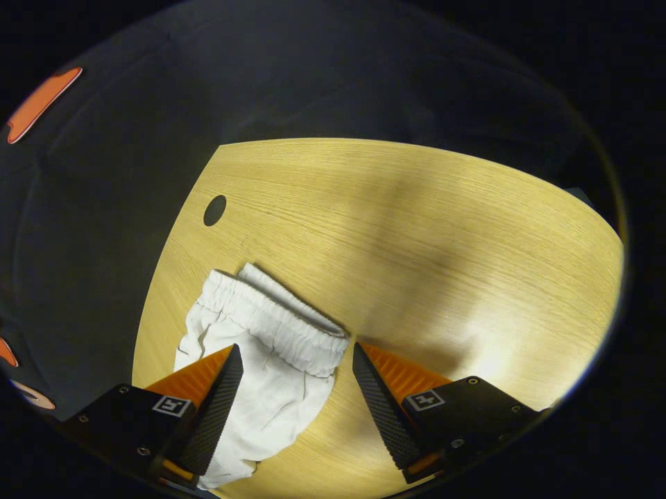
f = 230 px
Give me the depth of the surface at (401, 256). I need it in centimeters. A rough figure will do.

18 centimeters

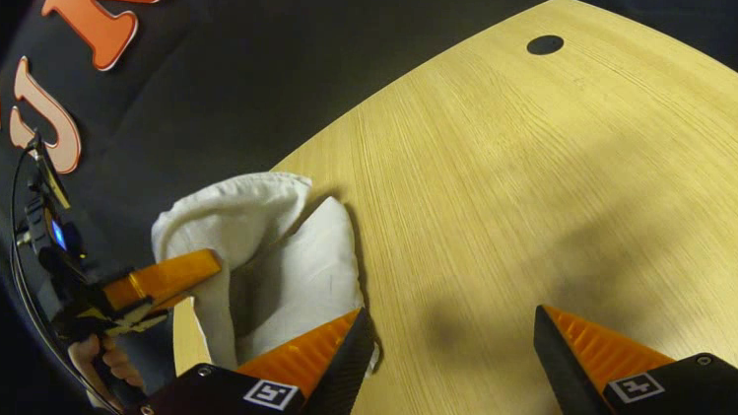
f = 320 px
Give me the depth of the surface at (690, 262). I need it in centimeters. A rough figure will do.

13 centimeters

